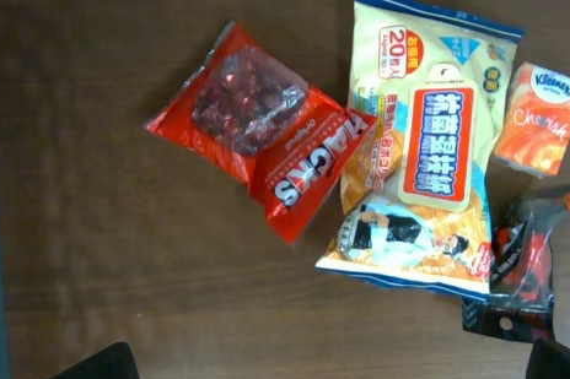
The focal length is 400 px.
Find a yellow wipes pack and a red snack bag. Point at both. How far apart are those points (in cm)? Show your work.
Yellow wipes pack: at (434, 54), depth ~ 29.5 cm
Red snack bag: at (248, 115), depth ~ 29.9 cm
Gap in the image plane ~ 14.6 cm
Depth gap = 29.9 - 29.5 = 0.4 cm
Straight-line distance = sqrt(gap in the image plane**2 + depth gap**2) = sqrt(14.6**2 + 0.4**2) = 14.6 cm
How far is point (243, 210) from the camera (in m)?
0.335
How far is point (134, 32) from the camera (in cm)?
33.6
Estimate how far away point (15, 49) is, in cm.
33.9
